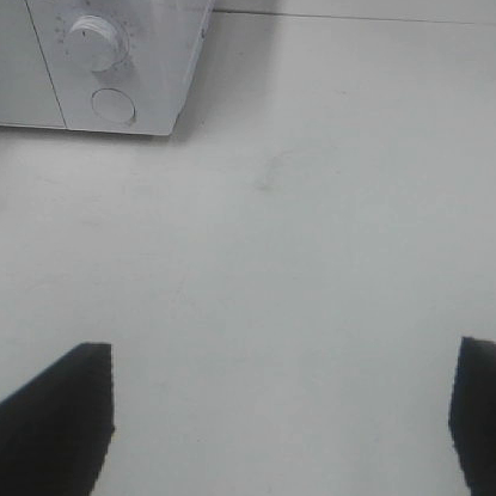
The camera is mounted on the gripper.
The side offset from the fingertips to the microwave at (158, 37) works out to 9 centimeters left.
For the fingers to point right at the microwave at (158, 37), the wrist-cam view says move up.
